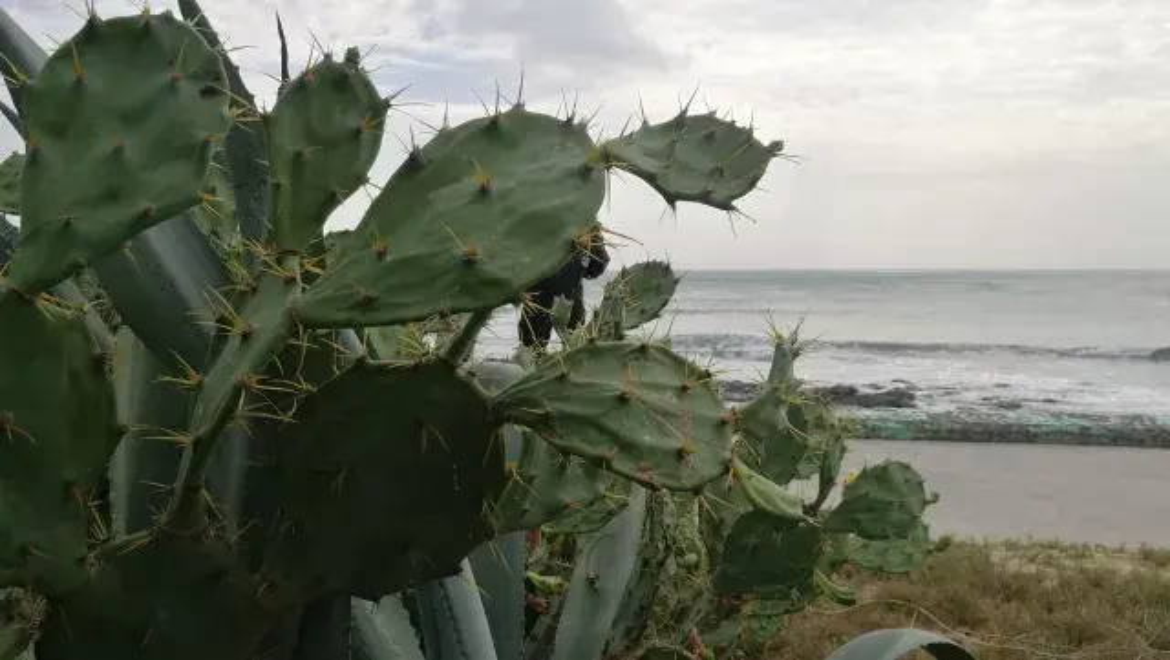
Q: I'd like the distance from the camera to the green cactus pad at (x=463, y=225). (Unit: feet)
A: Roughly 4.4 feet
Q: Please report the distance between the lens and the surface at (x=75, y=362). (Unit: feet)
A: Roughly 4.4 feet
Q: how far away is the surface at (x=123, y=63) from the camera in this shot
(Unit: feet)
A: Roughly 4.4 feet
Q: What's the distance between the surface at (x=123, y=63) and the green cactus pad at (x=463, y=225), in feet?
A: Roughly 1.0 feet
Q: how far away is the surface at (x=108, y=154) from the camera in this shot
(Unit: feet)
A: Roughly 4.4 feet
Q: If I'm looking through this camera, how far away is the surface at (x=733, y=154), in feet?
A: Roughly 4.7 feet
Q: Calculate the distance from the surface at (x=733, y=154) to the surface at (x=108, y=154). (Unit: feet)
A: Roughly 1.6 feet
